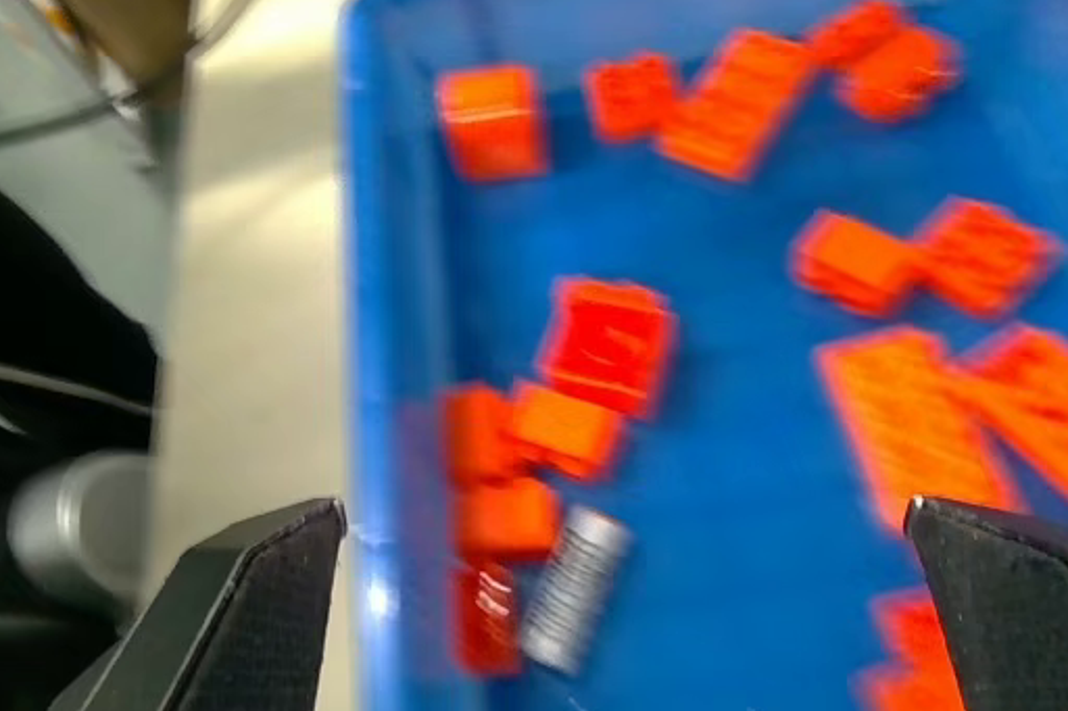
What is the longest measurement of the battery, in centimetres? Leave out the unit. 4.5
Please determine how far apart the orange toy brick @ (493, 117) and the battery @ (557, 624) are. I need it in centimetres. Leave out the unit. 17.9
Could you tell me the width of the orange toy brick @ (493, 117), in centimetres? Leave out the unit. 3.6
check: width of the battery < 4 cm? yes
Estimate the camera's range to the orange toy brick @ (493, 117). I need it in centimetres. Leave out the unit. 29.2
